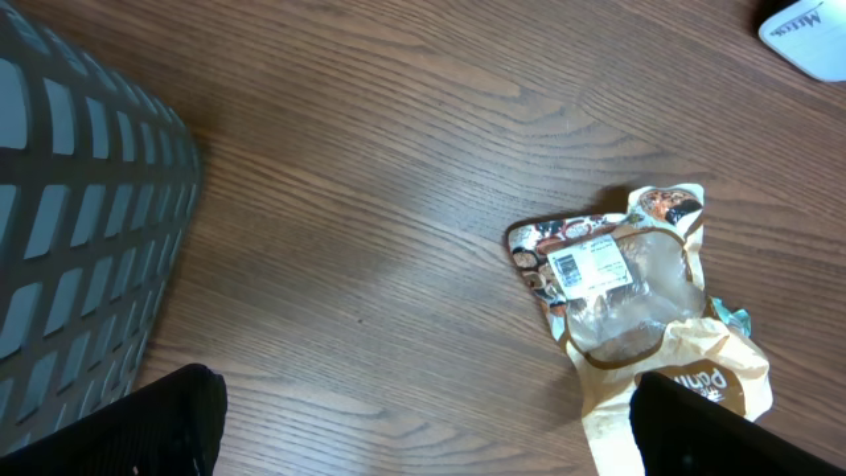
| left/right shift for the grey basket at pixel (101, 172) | left: 12.4 cm |
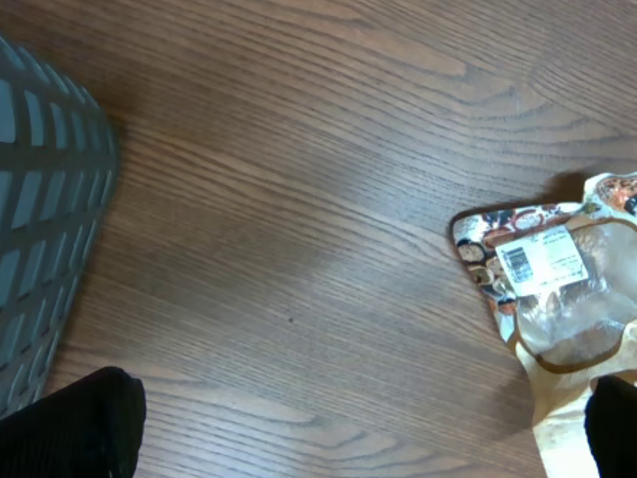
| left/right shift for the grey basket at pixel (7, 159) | left: 12.4 cm |
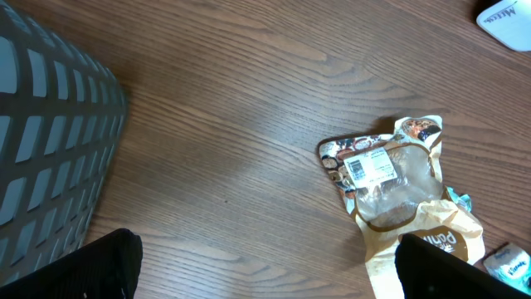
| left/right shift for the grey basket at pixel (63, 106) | left: 12.4 cm |
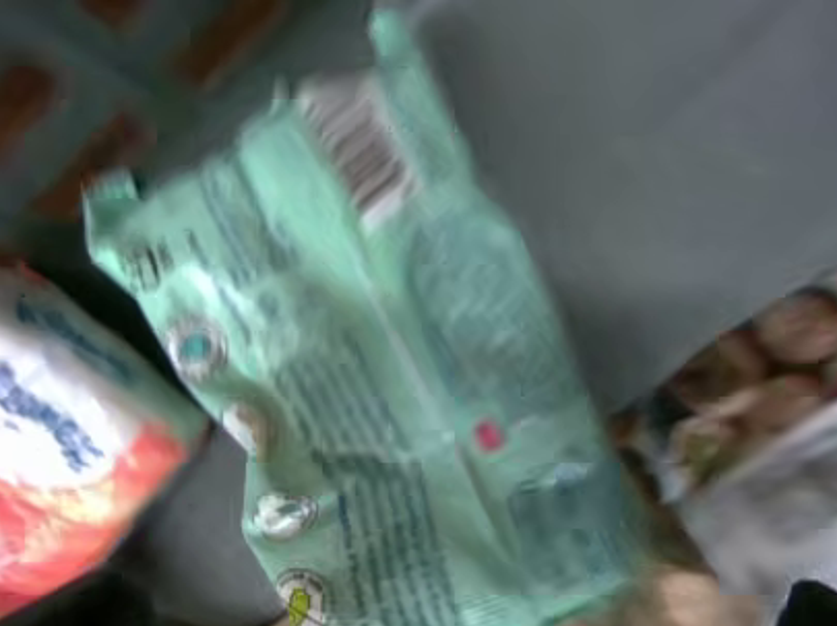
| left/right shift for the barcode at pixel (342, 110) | left: 2.2 cm |
